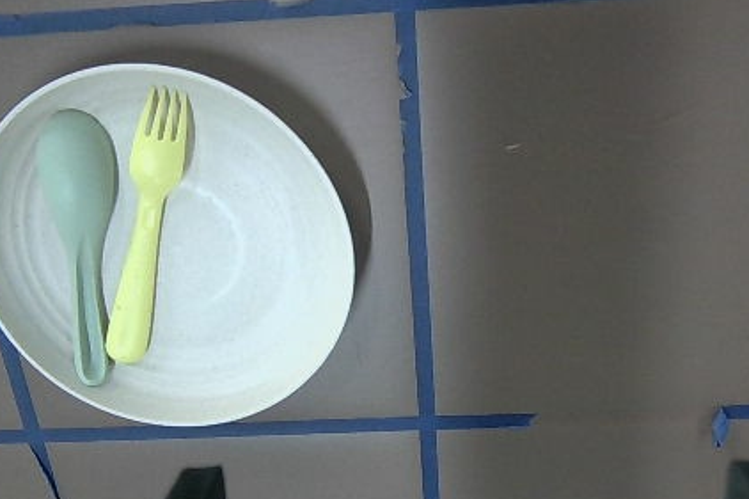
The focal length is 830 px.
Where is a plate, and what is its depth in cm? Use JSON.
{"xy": [254, 247], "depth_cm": 44.5}
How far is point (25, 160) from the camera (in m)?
0.43
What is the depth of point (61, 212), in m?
0.42
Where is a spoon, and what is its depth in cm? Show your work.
Position in the image: (73, 142)
Opposite edges: (67, 111), (104, 335)
Size in the image = sqrt((104 - 67)**2 + (335 - 111)**2) = 227 px
Physical size ~ 12.4 cm
Depth = focal length * physical size / size in the image = 830 * 12.4 / 227 = 45.3 cm
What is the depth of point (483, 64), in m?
0.40
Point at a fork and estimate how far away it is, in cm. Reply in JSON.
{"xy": [164, 123], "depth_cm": 40.8}
